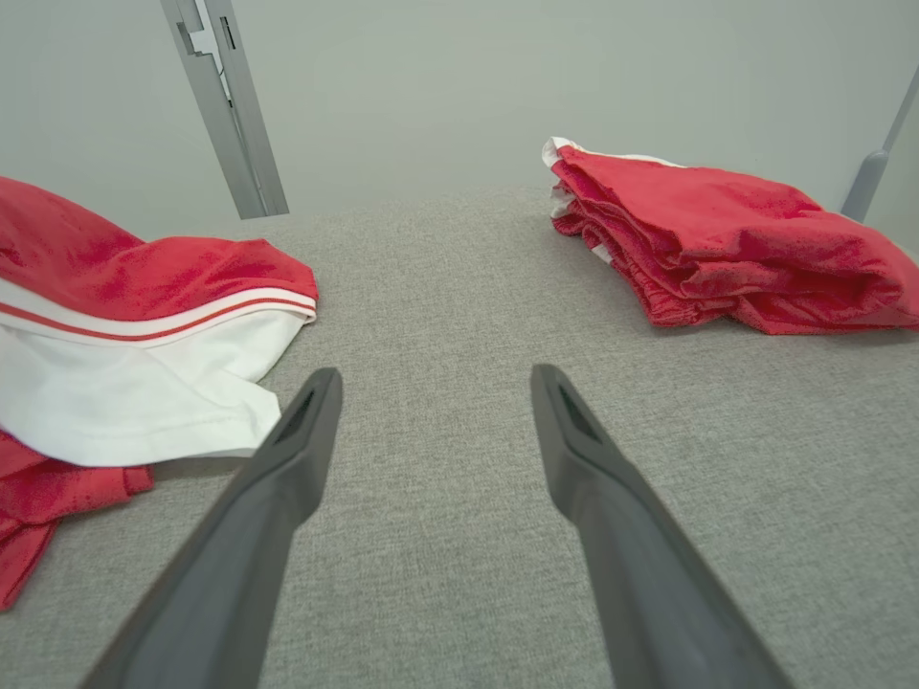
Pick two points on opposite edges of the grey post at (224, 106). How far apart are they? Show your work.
Actual size ~ 7.7 cm
Opposite edges: (201, 113), (255, 97)
Apparent size = sqrt((255 - 201)**2 + (113 - 97)**2) = 56 px
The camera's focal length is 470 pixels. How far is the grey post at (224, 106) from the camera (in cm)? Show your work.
Depth = focal length * actual size / apparent size = 470 * 7.7 / 56 = 64.6 cm
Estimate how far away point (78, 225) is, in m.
0.224
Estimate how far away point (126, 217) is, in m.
0.699
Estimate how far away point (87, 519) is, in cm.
18.2
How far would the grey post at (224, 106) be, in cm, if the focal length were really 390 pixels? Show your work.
Depth = focal length * actual size / apparent size = 390 * 7.7 / 56 = 53.6 cm
